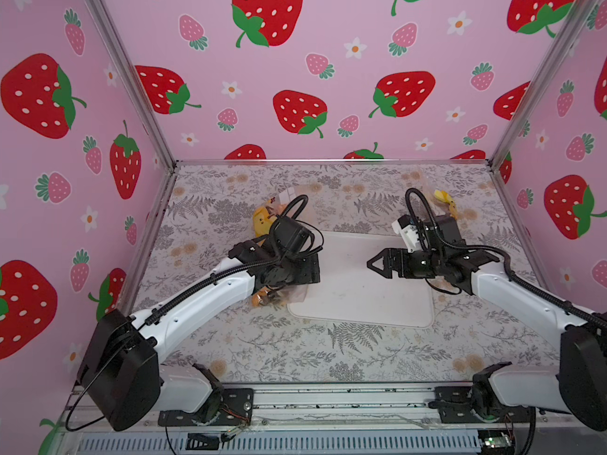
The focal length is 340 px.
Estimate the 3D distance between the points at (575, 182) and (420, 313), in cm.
52.8
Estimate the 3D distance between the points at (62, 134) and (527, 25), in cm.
117.6
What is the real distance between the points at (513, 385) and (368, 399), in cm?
31.9
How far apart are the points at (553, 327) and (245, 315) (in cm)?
67.3
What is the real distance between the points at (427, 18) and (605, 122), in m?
0.490
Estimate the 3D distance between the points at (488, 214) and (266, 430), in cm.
87.6
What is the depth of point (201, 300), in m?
0.492
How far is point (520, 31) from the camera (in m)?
0.919
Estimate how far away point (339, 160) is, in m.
1.272
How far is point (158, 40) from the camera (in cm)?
93.0
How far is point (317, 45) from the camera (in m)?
0.953
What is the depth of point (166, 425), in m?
0.731
